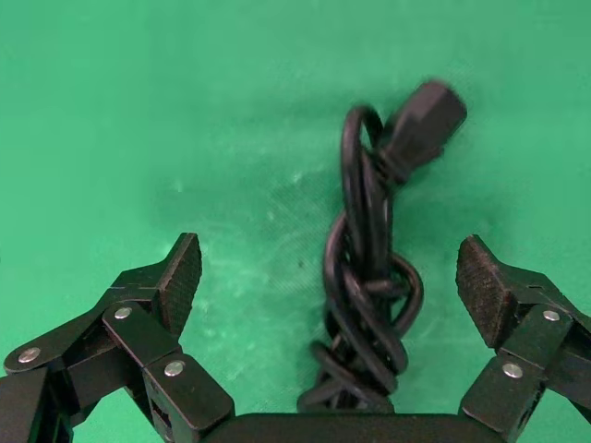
depth at the spot at pixel (456, 197) (mm)	172
the spot at pixel (331, 394) depth (from camera) (mm)	169
depth reading for the spot at pixel (42, 173) (mm)	189
Distance (the spot at pixel (215, 350), the spot at pixel (45, 109)) (mm)	136
the spot at pixel (447, 271) depth (from camera) (mm)	176
distance from the spot at pixel (447, 271) to the spot at pixel (456, 197) (mm)	33
